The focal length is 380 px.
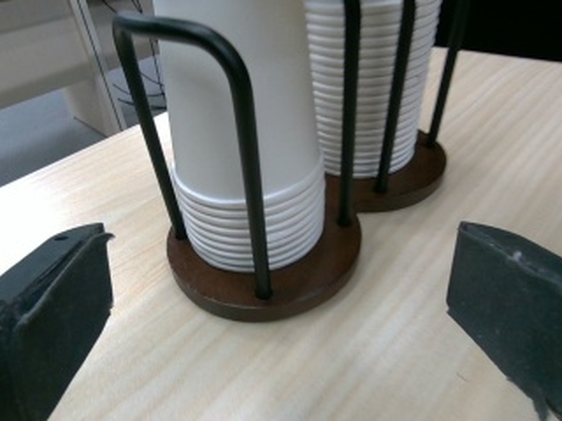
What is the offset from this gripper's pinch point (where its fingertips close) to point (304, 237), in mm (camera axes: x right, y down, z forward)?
(11, 6, 73)

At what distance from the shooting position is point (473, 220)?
229mm

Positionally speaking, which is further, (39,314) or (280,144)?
(280,144)

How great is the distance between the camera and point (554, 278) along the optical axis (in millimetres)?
69

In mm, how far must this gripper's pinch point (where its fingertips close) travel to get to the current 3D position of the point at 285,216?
56

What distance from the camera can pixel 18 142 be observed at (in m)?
1.71

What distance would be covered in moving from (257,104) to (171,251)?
0.332 feet

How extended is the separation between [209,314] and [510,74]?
0.38 meters

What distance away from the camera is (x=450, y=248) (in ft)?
0.69

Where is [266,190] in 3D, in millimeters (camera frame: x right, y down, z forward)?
(-7, -8, 158)

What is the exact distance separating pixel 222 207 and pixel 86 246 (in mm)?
87

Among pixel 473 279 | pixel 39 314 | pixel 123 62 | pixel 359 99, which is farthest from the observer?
pixel 359 99

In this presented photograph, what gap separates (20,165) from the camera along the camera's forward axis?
5.079 feet

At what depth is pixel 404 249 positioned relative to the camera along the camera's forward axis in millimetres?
212

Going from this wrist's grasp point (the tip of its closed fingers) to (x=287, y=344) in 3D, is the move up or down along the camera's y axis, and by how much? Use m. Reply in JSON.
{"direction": "down", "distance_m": 0.052}

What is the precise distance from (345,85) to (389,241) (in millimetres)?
95

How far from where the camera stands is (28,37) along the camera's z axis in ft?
3.96

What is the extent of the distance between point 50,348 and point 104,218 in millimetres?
200

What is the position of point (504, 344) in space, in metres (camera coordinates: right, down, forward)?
(0.045, 0.027, 0.080)

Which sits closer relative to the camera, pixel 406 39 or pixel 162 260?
pixel 406 39

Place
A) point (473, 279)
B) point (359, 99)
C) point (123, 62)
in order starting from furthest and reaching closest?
1. point (359, 99)
2. point (123, 62)
3. point (473, 279)

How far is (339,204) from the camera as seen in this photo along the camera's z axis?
8.05 inches

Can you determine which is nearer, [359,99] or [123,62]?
[123,62]

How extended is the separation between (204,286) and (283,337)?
4.4cm

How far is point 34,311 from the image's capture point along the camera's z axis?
59 mm

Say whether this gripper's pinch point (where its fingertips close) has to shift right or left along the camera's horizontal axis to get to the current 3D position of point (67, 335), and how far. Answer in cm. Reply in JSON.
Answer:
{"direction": "left", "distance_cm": 4.0}

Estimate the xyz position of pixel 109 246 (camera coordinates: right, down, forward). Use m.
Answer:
(-0.105, 0.022, 0.225)
